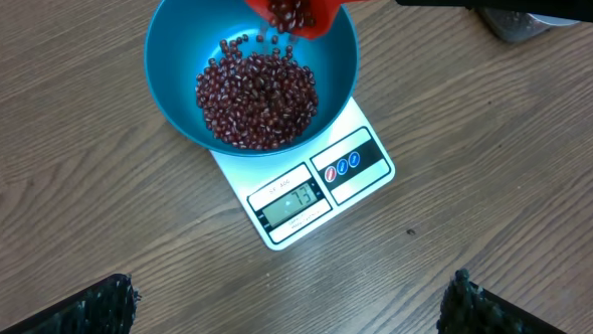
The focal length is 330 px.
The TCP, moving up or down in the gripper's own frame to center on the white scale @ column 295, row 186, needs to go 0.08m down.
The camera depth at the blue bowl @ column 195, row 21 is 0.29m.
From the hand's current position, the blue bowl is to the left.
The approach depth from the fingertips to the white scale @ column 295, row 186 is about 0.21m.
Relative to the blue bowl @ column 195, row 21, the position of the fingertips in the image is lower.
